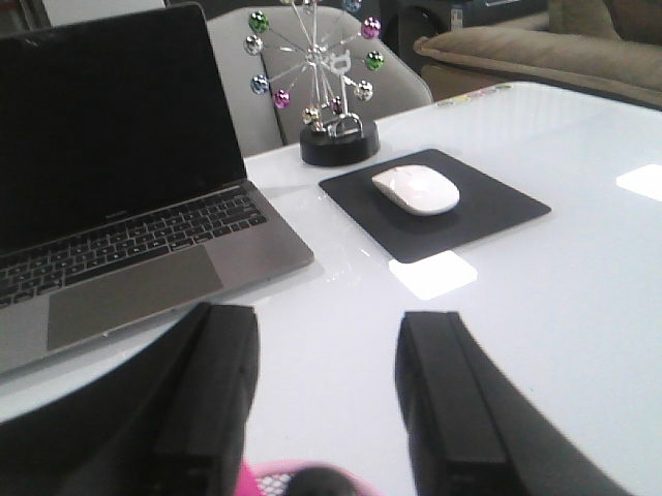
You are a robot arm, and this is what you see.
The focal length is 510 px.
larger camera distance the surface at [385, 278] or the surface at [240, 49]:
The surface at [240, 49].
the surface at [288, 27] to the surface at [240, 49] dist:
9.3 centimeters.
the surface at [288, 27] depth (from camera):
88.8 centimeters.
less depth (the surface at [621, 392] vs the surface at [372, 162]):
The surface at [621, 392].
